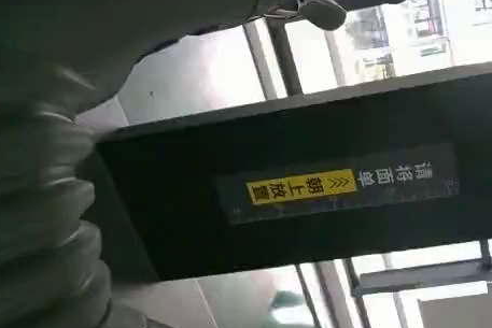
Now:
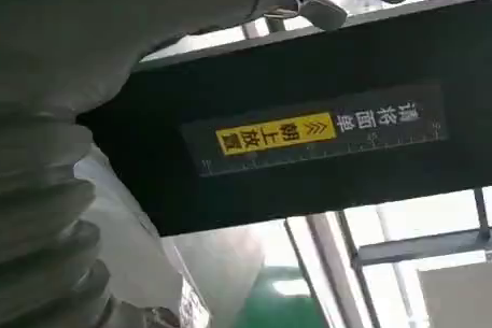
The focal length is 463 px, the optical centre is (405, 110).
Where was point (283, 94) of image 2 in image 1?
[310, 151]
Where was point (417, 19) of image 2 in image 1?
[430, 89]
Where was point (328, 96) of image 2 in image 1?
[349, 154]
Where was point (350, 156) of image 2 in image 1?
[369, 208]
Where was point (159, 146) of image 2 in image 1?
[194, 195]
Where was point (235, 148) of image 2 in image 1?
[264, 199]
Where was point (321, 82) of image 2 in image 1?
[345, 141]
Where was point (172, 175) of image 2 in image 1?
[204, 222]
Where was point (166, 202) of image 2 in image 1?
[196, 246]
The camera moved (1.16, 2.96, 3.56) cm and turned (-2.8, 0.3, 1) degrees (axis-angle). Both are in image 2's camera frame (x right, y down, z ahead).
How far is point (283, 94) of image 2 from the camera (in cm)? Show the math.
Match in image 1: (310, 151)
Lens distortion: small
With the camera's turn undone = (310, 151) rotated by (2.8, -0.3, -1) degrees = (308, 130)
Disparity in y = 130 − 94 = 36 px
Pixels from centre = 130 − 110 = 20 px
Depth = (focal length × move down − pixels from centre × move ahead) / disparity = (463 × 2.96 − 20 × 3.56) / 36 = (1370.48 − 71.2) / 36 = 1299.28 / 36 = 36.1 cm
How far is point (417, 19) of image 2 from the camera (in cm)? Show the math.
Match in image 1: (430, 89)
Lens distortion: small
With the camera's turn undone = (430, 89) rotated by (2.8, -0.3, -1) degrees = (427, 66)
Disparity in y = 66 − 19 = 47 px
Pixels from centre = 66 − 110 = -44 px
Depth = (focal length × move down − pixels from centre × move ahead) / disparity = (463 × 2.96 − (-44) × 3.56) / 47 = (1370.48 − (-156.64)) / 47 = 1527.12 / 47 = 32.5 cm
